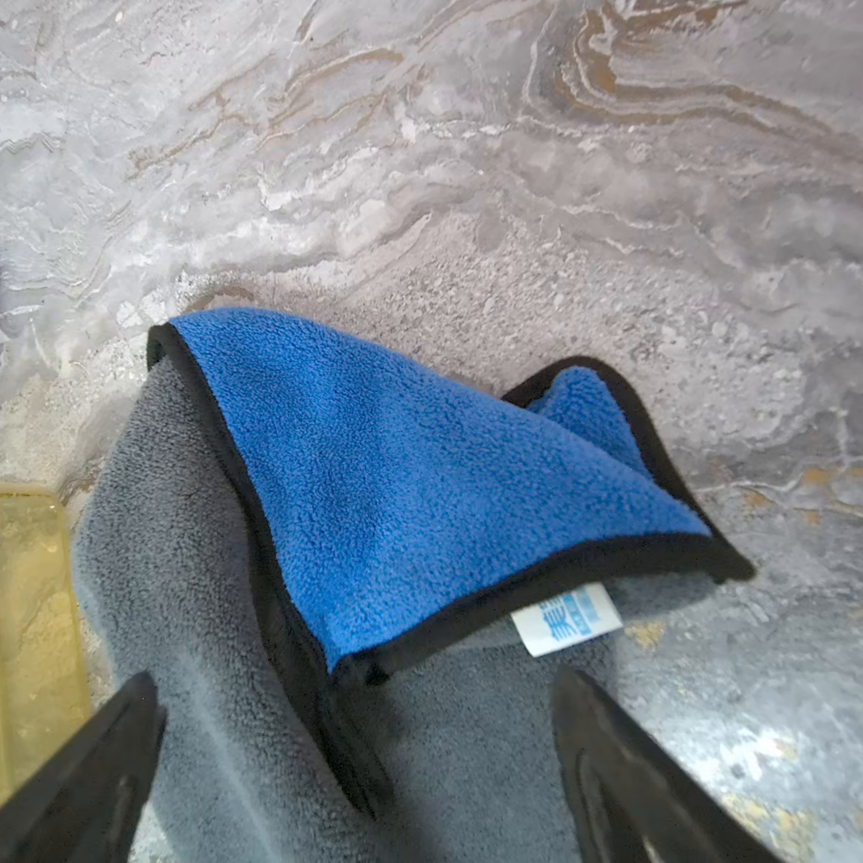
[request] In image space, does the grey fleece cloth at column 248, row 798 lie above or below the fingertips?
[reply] In the shot, the grey fleece cloth at column 248, row 798 is below the fingertips.
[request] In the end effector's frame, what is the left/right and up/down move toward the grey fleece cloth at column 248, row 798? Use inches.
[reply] Move 1.3 inches left and 2.7 inches down.
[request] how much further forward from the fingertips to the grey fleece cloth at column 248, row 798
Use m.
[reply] 0.019 metres.
